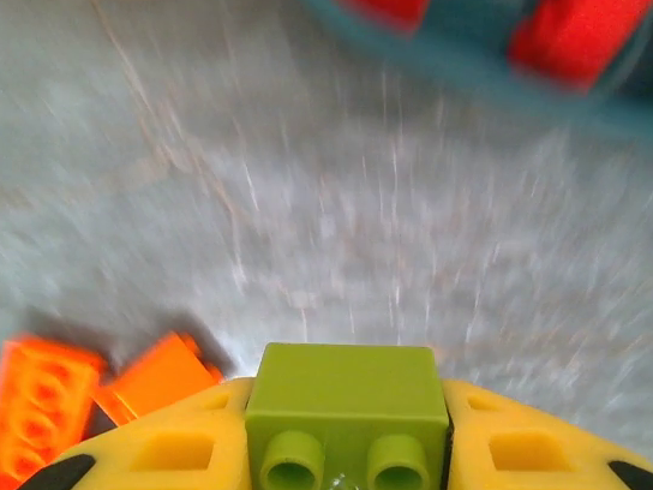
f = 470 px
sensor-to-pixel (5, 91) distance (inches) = 6.8
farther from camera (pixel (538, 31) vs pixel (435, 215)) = pixel (435, 215)
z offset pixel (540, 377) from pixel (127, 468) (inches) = 5.4
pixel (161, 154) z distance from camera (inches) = 7.0
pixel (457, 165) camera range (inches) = 7.2
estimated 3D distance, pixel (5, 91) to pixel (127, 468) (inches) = 6.5
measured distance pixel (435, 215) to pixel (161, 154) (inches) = 4.2
